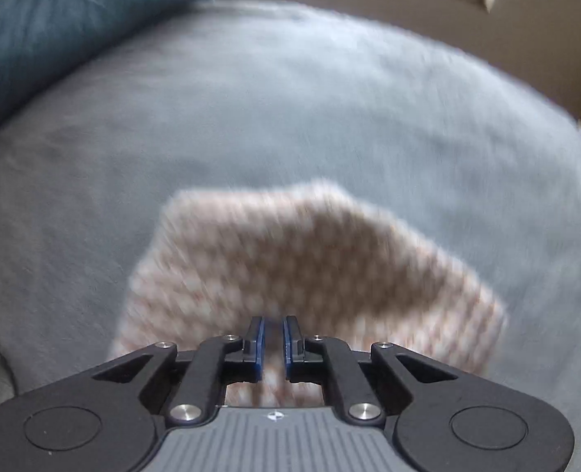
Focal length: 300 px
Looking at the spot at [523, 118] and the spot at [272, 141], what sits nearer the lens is the spot at [272, 141].
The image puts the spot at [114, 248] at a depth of 10 inches.
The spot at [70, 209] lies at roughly 11 inches from the camera.
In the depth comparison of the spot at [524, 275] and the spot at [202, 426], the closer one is the spot at [202, 426].
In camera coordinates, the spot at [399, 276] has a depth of 7 inches.
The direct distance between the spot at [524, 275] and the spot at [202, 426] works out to 14 inches.
